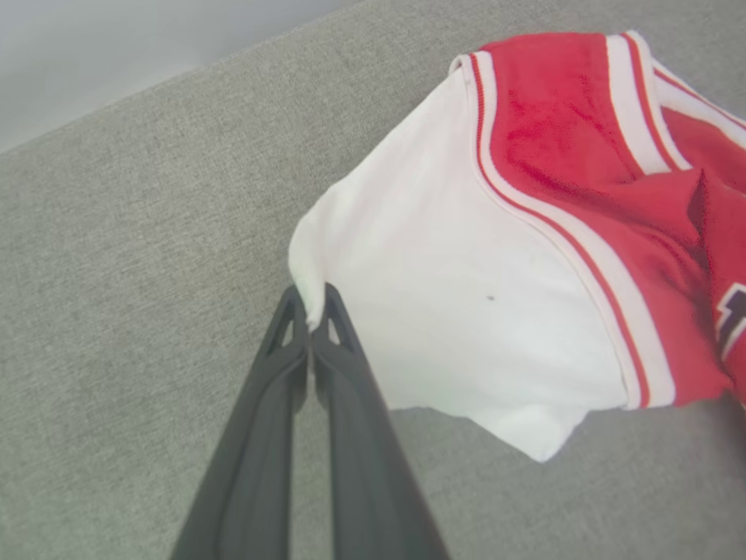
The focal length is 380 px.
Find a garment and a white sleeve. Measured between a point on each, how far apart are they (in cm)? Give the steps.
Garment: pixel (564, 243), depth ≈ 15.9 cm
White sleeve: pixel (474, 313), depth ≈ 15.4 cm
Difference across the image ≈ 5.0 cm
Depth difference = 15.9 - 15.4 = 0.5 cm
Total distance = √(difference across the image² + depth difference²) = √(5.0² + 0.5²) = 5.0 cm
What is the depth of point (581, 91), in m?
0.174
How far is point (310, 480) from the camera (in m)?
0.149
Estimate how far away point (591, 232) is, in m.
0.159
